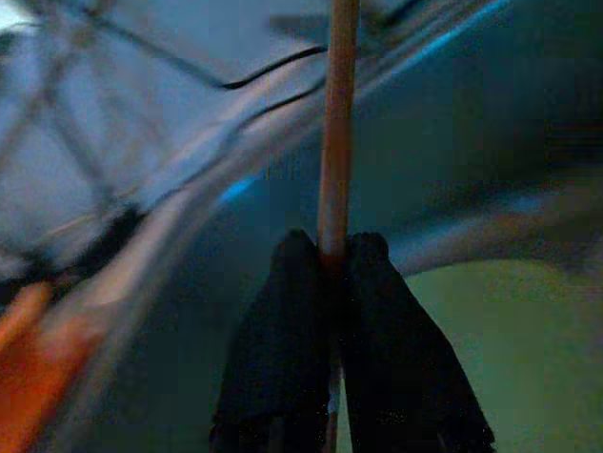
1. Is the spot at (475, 237) in front of the thin stick located at (338, 112), as seen from the camera?
No
2. Is the spot at (105, 205) in front of the spot at (493, 49), as seen from the camera?
No
3. Is the spot at (120, 402) in front of the spot at (470, 227), as seen from the camera?
Yes
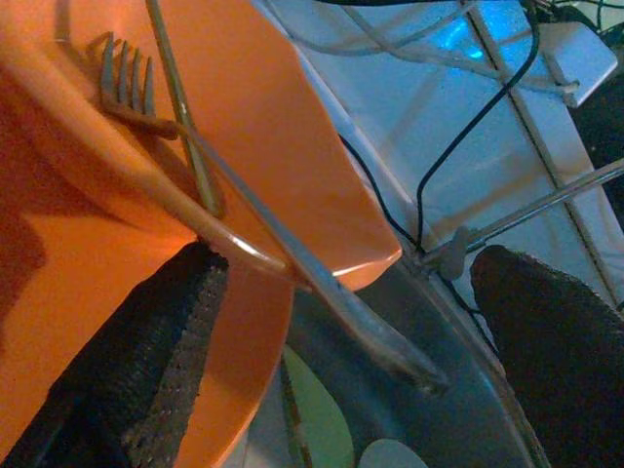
4. Is the fork located at (121, 84) in front of the orange plate located at (244, 390), as seen from the camera?
No
5. Is the spot at (566, 217) in front of the spot at (120, 384), as seen from the camera?
No
6. Is the spot at (503, 59) in front of the spot at (28, 286), as seen from the camera?
No
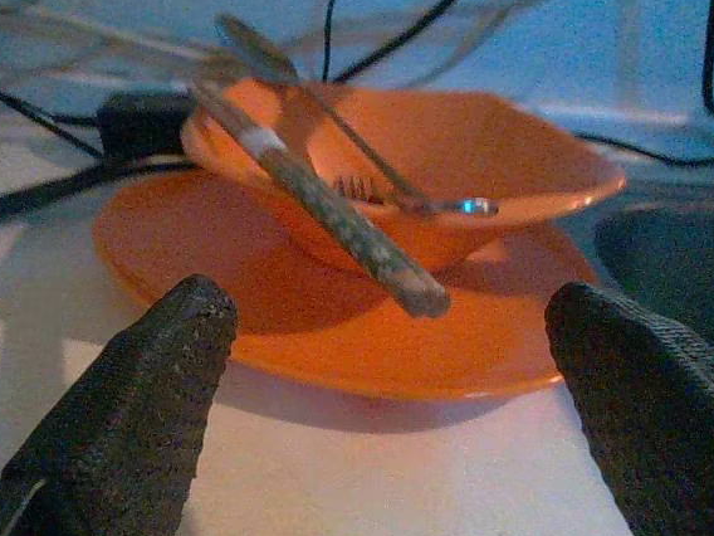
7. Is the spot at (174, 55) in front of the spot at (450, 253), as seen from the camera?
No
8. Is the orange plate located at (318, 331) in front of the spot at (384, 68), as seen from the camera?
Yes
9. Is the spot at (53, 386) in front of the spot at (411, 37), as seen from the camera?
Yes
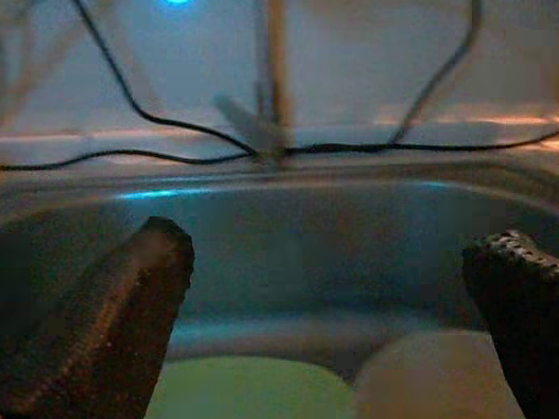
10. Is the spot at (152, 286) in front of the spot at (295, 190), as seen from the camera?
Yes
11. Is the spot at (548, 352) in front of the spot at (385, 400), as seen from the camera?
Yes
